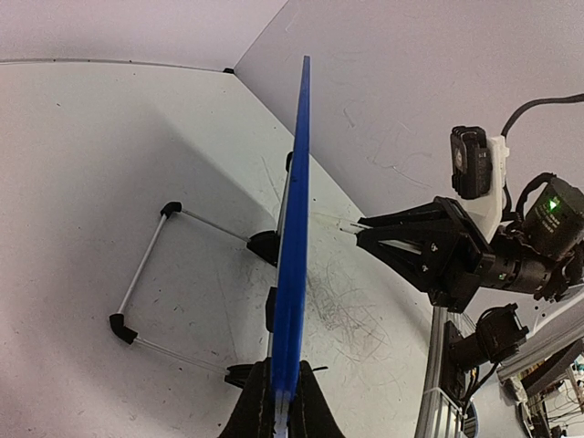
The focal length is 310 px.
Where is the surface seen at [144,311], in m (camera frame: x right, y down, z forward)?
(-0.113, 0.079, 0.226)

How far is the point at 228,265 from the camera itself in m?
0.320

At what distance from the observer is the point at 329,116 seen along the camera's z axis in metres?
0.654

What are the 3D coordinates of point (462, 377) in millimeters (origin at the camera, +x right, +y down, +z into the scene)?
(319, 294, 441)

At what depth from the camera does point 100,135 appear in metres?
0.307

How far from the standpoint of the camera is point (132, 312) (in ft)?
0.716

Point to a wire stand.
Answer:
(141, 265)

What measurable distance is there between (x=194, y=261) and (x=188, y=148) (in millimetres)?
177

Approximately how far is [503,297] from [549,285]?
42.9cm

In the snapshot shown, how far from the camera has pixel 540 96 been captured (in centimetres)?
43.7

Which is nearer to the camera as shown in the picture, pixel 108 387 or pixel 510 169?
pixel 108 387

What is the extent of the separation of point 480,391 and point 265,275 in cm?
55.6

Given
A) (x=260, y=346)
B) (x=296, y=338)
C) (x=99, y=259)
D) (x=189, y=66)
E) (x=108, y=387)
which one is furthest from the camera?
(x=189, y=66)

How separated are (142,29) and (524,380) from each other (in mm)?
1342

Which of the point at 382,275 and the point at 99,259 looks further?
the point at 382,275

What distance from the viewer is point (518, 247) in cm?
23.2

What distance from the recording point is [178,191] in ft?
1.109

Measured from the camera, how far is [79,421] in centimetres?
14.0
